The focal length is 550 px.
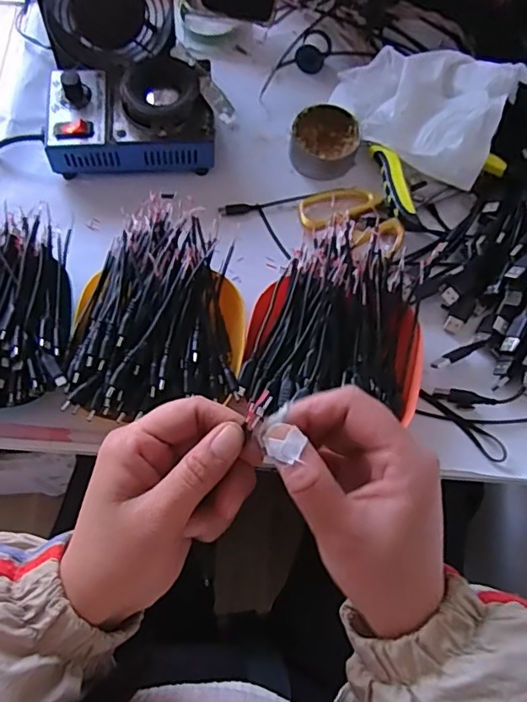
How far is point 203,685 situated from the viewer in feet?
1.13

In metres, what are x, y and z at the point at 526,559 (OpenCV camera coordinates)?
(0.298, 0.239, 0.626)

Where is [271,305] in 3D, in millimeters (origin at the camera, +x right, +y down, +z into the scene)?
(5, -35, 449)

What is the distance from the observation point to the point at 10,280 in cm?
42.5

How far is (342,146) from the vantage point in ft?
1.80

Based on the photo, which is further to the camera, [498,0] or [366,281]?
[498,0]

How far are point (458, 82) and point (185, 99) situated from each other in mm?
248

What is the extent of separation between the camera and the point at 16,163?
1.717ft

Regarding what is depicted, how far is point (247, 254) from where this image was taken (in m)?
0.51

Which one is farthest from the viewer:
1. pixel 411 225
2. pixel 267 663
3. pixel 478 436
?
pixel 411 225

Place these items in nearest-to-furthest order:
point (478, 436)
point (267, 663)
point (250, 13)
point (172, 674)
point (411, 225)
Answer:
point (172, 674) < point (267, 663) < point (478, 436) < point (411, 225) < point (250, 13)

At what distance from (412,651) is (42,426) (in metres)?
0.32

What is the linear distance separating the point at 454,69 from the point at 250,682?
55.2cm

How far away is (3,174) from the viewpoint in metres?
0.52

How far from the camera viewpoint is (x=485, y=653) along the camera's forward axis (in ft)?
0.80

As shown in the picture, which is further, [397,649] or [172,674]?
[172,674]

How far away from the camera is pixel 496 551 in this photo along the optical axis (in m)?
0.68

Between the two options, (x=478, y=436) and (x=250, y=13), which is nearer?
(x=478, y=436)

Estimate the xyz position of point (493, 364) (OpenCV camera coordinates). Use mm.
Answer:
(189, 13, 471)

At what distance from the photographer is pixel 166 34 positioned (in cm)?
55.8

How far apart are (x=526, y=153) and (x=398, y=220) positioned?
0.15 m

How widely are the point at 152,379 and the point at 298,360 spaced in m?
0.11

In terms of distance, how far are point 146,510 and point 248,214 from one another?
34.3 cm
